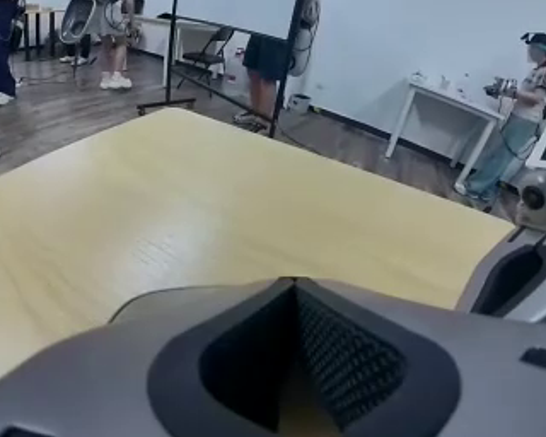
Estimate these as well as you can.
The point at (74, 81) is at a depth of 90.9 in.
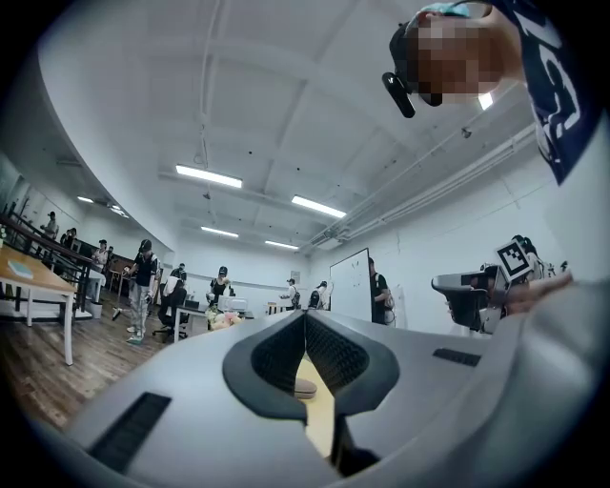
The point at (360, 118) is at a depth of 78.9 in.
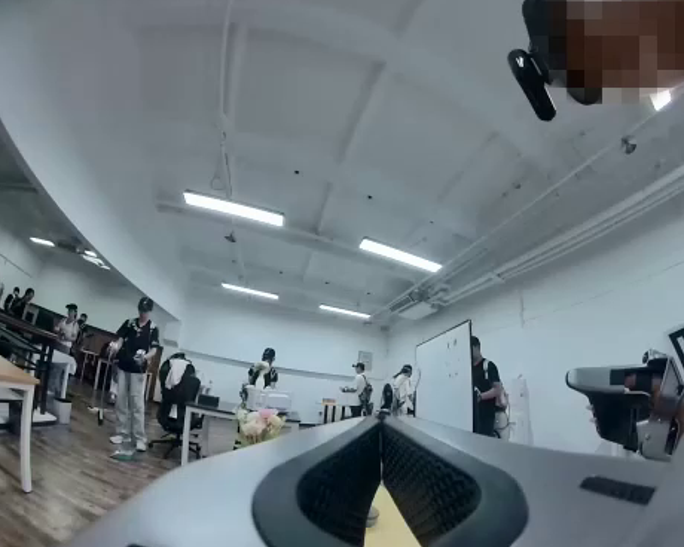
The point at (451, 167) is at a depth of 107.2 in.
